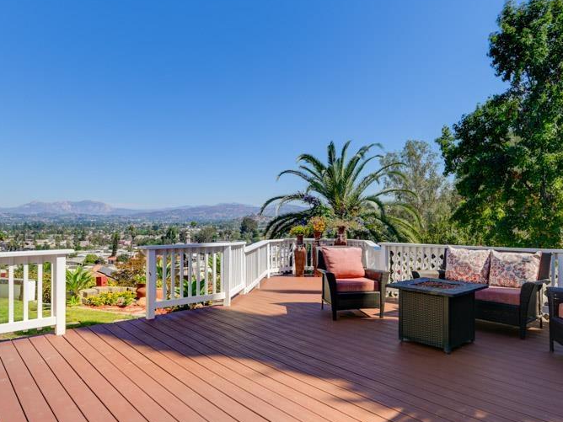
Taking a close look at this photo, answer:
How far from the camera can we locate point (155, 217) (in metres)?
33.5

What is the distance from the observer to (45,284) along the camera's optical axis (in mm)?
9328

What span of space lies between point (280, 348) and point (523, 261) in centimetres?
310

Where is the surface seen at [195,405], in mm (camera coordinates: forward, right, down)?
(2295, -560, 1274)

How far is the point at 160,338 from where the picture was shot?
3.78m

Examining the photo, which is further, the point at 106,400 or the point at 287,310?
the point at 287,310

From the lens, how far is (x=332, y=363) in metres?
3.03

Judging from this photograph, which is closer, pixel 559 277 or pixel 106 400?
pixel 106 400

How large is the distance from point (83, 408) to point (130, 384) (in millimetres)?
412

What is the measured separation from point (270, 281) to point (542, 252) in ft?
16.0

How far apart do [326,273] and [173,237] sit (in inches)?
206

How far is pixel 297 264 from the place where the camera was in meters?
8.18

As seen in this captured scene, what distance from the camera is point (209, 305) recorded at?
5.87 meters

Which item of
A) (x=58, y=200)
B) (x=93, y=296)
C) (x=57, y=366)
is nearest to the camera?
(x=57, y=366)

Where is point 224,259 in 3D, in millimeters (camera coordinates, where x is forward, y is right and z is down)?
(5332, -830, 742)

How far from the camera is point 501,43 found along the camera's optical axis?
11266mm

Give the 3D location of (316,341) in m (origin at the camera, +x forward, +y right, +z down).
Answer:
(3.67, 0.37, 1.37)

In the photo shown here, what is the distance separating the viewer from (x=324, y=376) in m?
2.76

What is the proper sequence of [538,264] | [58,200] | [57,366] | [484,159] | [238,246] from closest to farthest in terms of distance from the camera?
[57,366] < [538,264] < [238,246] < [484,159] < [58,200]

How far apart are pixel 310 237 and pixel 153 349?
21.4 feet

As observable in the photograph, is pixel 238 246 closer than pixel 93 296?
Yes

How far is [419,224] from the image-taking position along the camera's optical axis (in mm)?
11841

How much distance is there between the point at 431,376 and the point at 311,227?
6.12 meters
